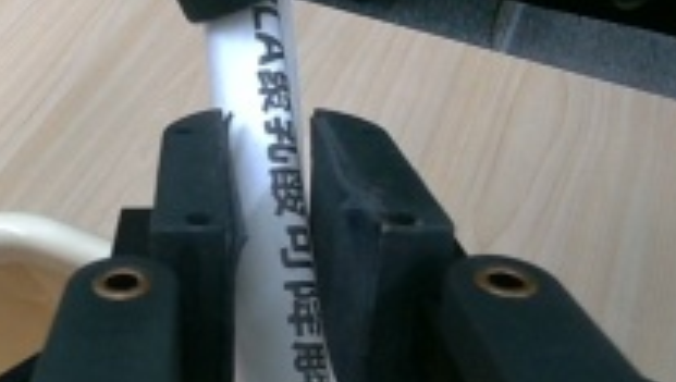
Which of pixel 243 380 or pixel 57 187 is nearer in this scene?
pixel 243 380

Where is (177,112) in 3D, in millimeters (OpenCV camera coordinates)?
(-85, -41, 369)

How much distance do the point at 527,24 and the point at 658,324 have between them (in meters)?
1.155

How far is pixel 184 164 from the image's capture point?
0.087 m

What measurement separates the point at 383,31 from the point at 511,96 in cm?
7.9

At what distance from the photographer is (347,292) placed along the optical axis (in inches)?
3.32

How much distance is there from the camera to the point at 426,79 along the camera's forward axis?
0.393 meters

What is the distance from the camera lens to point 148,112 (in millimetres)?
367

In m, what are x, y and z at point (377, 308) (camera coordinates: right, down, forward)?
(0.004, 0.013, 0.080)

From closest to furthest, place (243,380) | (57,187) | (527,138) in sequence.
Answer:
(243,380), (57,187), (527,138)

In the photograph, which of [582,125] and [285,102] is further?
[582,125]

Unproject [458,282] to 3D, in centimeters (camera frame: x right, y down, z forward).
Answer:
(1.2, 0.9, 7.4)

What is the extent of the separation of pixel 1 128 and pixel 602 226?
30.1cm

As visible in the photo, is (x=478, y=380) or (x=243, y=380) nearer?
(x=478, y=380)

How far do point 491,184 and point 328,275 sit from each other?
0.277 metres

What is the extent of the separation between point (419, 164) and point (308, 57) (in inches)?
3.60

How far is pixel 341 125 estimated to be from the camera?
10.3 centimetres

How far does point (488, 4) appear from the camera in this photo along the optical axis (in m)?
1.421

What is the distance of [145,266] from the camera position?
0.237 feet

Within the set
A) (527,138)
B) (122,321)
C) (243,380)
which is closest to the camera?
(122,321)

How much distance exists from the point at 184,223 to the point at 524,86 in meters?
0.343

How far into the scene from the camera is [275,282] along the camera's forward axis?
9.2cm

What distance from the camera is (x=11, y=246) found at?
0.152 m
